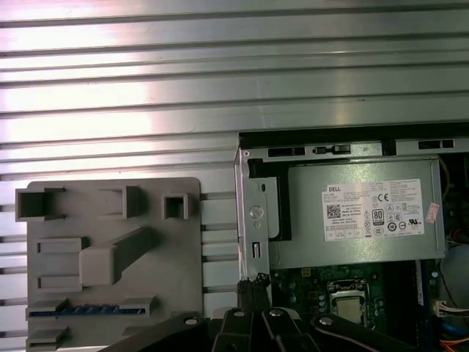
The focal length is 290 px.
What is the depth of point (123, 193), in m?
0.328
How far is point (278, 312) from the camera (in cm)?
11.4
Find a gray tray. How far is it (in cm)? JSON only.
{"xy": [175, 256], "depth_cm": 36.6}
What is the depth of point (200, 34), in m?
0.381
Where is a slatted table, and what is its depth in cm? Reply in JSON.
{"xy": [220, 72], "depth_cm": 38.0}
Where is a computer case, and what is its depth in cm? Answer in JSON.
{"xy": [252, 213], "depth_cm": 20.4}
